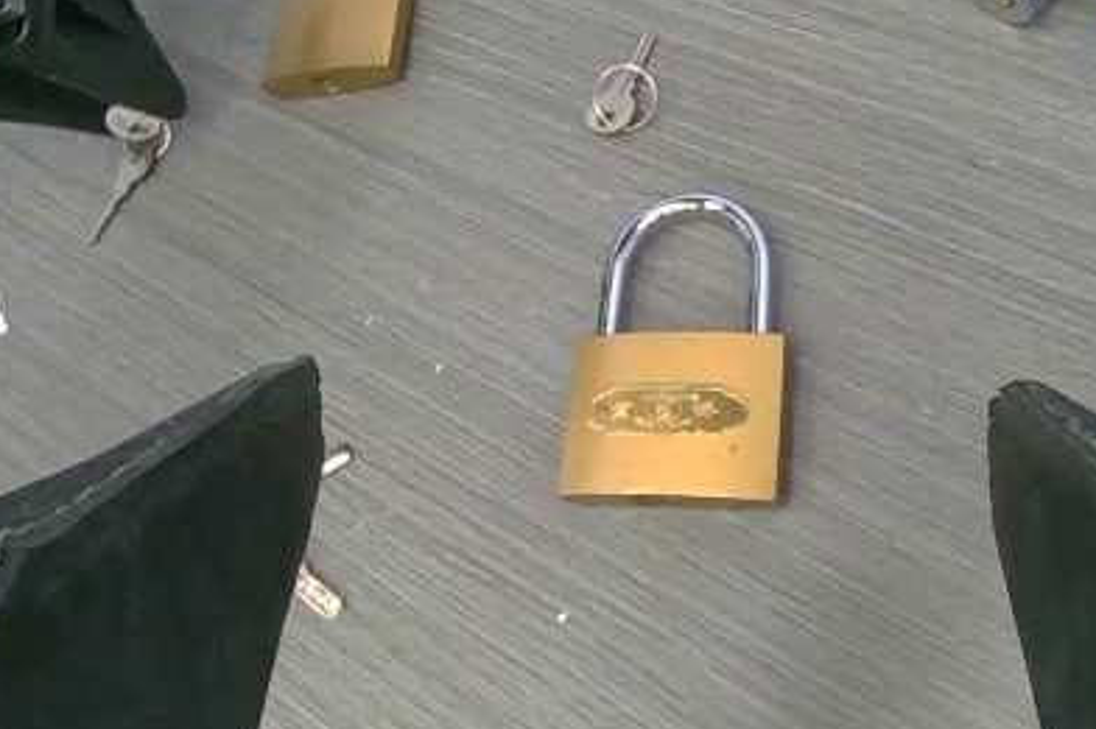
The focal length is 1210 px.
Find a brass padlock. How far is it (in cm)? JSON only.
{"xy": [672, 437], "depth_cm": 35.3}
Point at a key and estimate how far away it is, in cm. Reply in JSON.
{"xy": [622, 104], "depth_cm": 42.2}
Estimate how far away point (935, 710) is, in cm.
31.8
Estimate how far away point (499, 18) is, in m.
0.458
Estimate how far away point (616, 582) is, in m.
0.358
